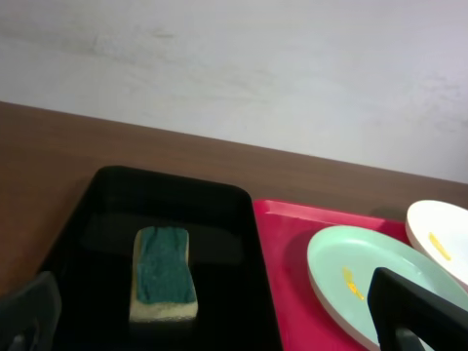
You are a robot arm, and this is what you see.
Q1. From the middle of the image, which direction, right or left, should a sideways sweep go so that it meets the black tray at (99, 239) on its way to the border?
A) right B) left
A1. B)

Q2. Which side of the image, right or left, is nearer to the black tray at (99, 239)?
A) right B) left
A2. B)

